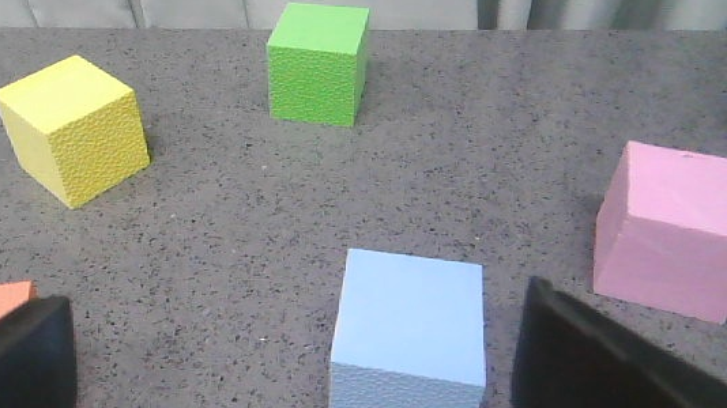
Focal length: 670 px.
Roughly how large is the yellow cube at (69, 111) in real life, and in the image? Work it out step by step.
Real size ≈ 8.6 cm
Endpoints: (49, 67), (105, 190)
Size in pixels = √((105 - 49)² + (190 - 67)²) = 135 px
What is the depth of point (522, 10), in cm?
56.8
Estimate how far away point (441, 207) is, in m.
0.411
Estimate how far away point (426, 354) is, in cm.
26.4
